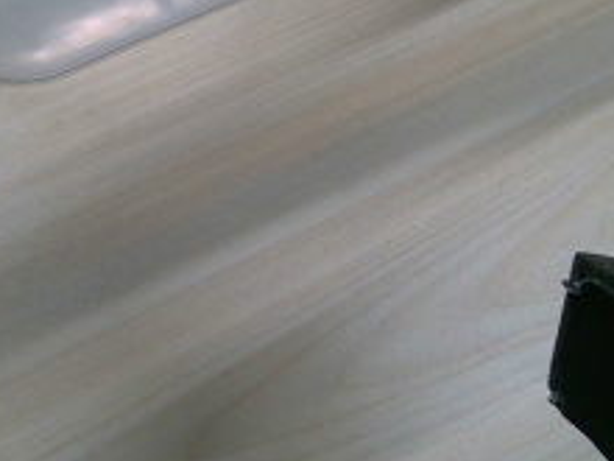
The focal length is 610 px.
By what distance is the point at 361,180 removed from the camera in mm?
167

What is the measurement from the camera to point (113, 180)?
0.511 feet

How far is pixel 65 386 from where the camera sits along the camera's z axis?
0.143 metres

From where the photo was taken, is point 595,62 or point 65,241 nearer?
point 65,241

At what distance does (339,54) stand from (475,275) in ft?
0.230

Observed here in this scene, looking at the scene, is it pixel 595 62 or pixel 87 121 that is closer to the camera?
pixel 87 121

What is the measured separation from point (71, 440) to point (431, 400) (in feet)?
0.296

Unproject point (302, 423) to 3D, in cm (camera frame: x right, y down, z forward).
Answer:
(-0.2, 4.8, 15.2)

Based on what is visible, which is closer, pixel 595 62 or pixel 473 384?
pixel 473 384

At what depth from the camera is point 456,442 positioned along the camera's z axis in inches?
6.20

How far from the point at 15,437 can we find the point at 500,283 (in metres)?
0.130

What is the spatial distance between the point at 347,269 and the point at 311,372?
1.11 inches

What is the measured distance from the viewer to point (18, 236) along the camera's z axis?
0.149 metres

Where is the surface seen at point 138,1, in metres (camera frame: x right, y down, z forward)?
(-0.048, -0.065, 0.166)

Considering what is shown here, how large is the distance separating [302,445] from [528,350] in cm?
6.3

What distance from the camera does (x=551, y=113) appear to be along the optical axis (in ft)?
0.589

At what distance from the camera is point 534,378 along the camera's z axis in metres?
0.164

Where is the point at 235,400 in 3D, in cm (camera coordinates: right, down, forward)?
(-1.8, 4.3, 15.0)

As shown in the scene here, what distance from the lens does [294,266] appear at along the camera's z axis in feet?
0.523

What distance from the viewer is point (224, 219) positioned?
0.521ft

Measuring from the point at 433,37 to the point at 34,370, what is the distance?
0.140 metres
